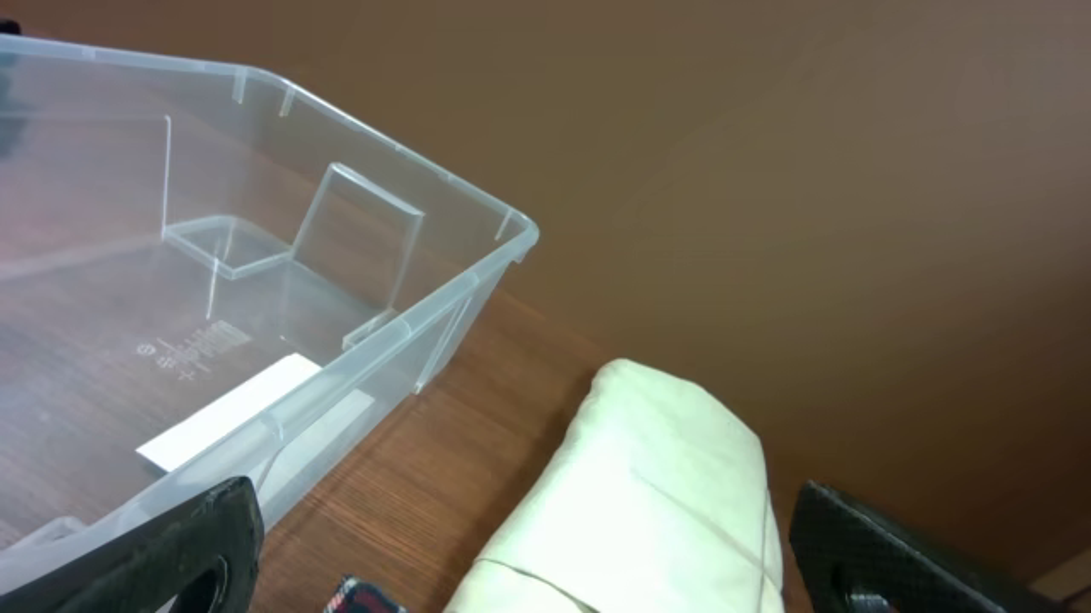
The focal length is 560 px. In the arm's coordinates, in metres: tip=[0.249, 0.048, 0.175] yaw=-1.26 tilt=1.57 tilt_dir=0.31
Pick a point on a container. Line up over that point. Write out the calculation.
Container: at (256, 263)
Going straight down, the gripper lands: below the image
Gap right in the image: about -0.169 m
Gap up in the image: about 0.345 m
Image right, in the arm's axes = (cos(yaw), sin(yaw)) = (cos(-1.26), sin(-1.26)) = (0.306, -0.952)
Image up, in the arm's axes = (-sin(yaw), cos(yaw)) = (0.952, 0.306)
Move = gap right * image right + gap up * image up = -0.169 * (0.306, -0.952) + 0.345 * (0.952, 0.306) = (0.277, 0.266) m
Goal = tip + move = (0.249, 0.048) + (0.277, 0.266) = (0.526, 0.314) m
Distance to move = sqrt(0.277^2 + 0.266^2) = 0.384 m
Lined up to begin with (within 0.02 m)? 0.384 >= 0.02, so no
